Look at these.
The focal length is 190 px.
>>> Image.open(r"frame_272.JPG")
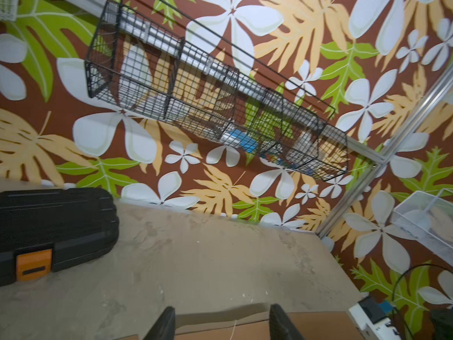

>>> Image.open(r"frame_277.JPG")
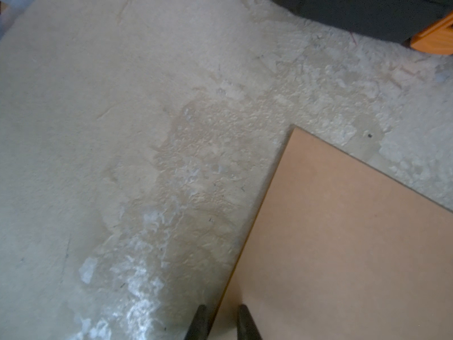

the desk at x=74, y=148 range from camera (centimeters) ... 10
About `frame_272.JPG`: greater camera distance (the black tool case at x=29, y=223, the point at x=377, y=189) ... point at x=377, y=189
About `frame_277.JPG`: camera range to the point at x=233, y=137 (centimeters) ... 11
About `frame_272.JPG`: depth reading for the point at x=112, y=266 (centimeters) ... 36
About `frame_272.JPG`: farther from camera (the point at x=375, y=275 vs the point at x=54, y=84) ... point at x=375, y=275
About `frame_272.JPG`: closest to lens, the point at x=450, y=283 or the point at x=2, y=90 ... point at x=2, y=90
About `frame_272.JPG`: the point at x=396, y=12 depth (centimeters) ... 46
